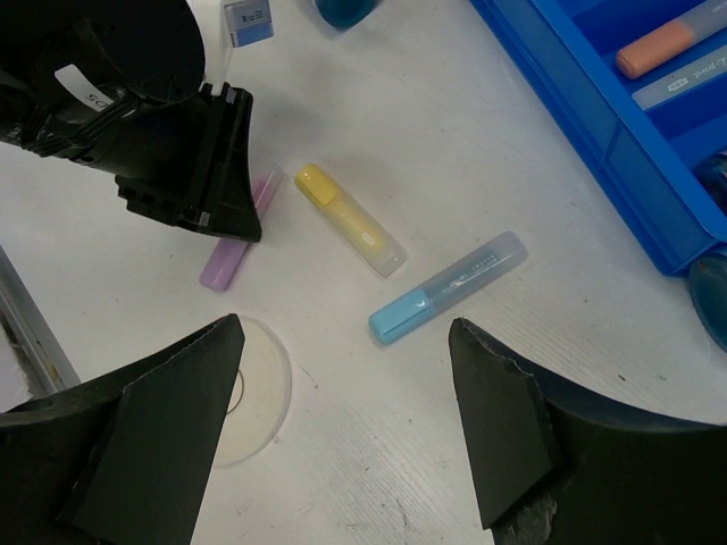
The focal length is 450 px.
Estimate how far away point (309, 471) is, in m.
0.310
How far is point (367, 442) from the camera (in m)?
0.304
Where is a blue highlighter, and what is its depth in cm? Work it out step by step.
Location: (495, 258)
Edges: (374, 333), (520, 243)
Size in the image = sqrt((520 - 374)^2 + (333 - 243)^2) = 172 px
Actual size ≈ 11.7 cm
Depth = focal length * actual size / size in the image = 450 * 11.7 / 172 = 30.6 cm
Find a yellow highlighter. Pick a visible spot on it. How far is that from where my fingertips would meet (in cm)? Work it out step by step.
Where the fingertips would meet: at (344, 328), depth ≈ 14.9 cm
Yellow highlighter: at (336, 204), depth ≈ 34.6 cm
Ahead = object depth - fingertip depth = 34.6 - 14.9 = 19.7 cm
Right of the fingertips ≈ -1.5 cm
Down from the fingertips ≈ -7.4 cm
Distance = sqrt(ahead^2 + right^2 + down^2) = sqrt(19.7^2 + (-1.5)^2 + (-7.4)^2) = 21.1 cm
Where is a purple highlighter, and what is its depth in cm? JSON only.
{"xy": [225, 260], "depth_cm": 36.5}
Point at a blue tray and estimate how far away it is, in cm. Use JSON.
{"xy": [642, 153], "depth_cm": 23.1}
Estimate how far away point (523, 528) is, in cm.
8.6
